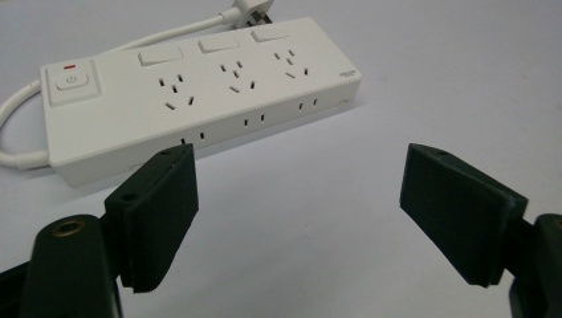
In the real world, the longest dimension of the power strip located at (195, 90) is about 207 mm.
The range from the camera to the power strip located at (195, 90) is 193 mm.
